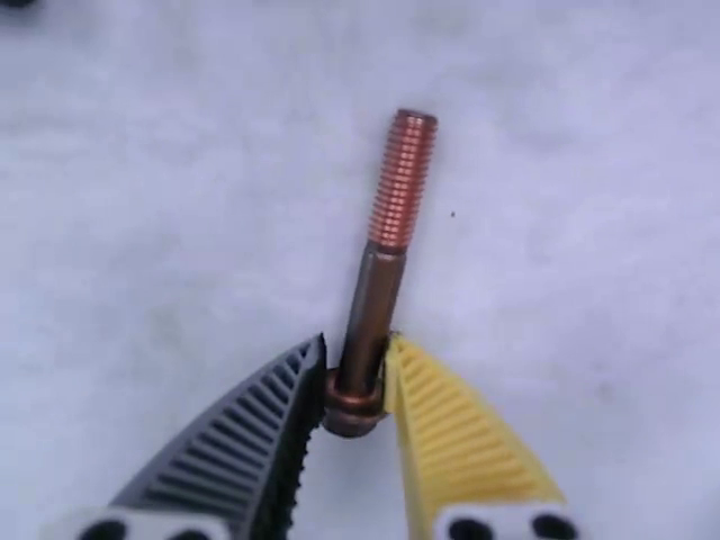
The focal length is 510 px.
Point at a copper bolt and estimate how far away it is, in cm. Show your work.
Pixel: (383, 259)
Edges: (347, 436), (410, 110)
Apparent span = √((410 - 347)² + (436 - 110)²) = 332 px
True span ≈ 7.6 cm
Depth = focal length × true span / apparent span = 510 × 7.6 / 332 = 11.7 cm
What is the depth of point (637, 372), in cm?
13.3
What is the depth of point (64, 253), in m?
0.14
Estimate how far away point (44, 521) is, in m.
0.18
